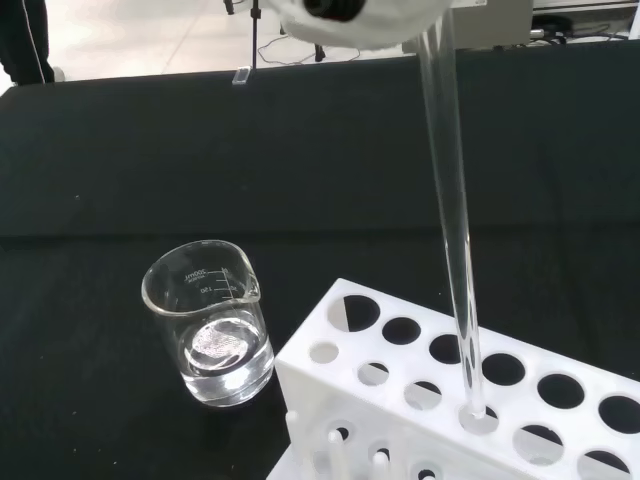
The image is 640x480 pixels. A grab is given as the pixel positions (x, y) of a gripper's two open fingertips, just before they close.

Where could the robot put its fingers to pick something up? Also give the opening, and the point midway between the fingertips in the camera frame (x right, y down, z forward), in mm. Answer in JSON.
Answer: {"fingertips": [[139, 333], [272, 283]], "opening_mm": 89, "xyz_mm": [-75, 43, 397]}

